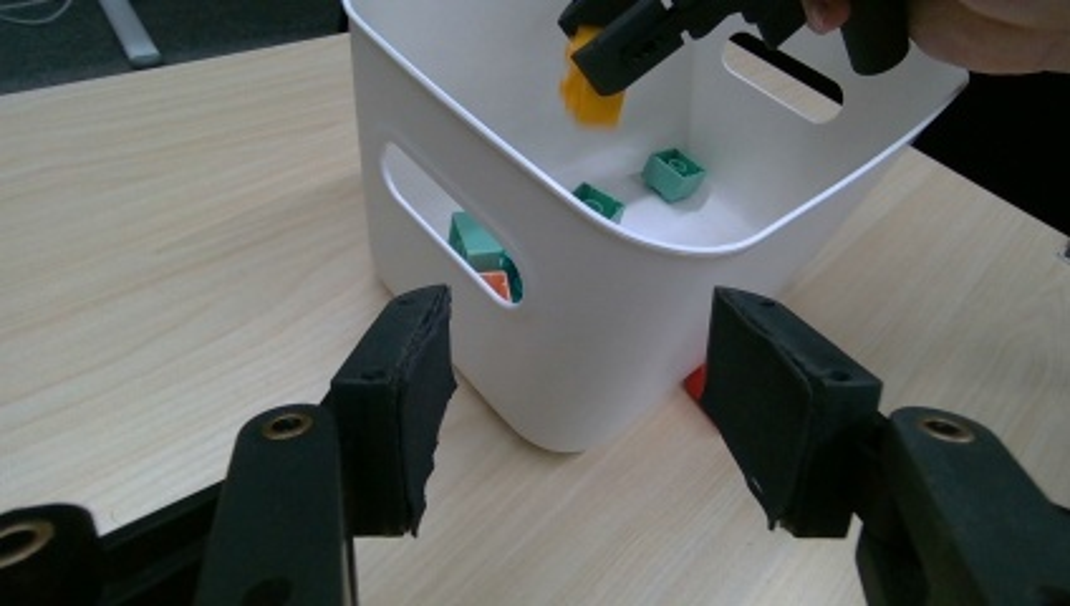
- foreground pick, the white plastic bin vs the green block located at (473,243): the white plastic bin
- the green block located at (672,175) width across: 0.04 meters
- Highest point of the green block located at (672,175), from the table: 0.03 meters
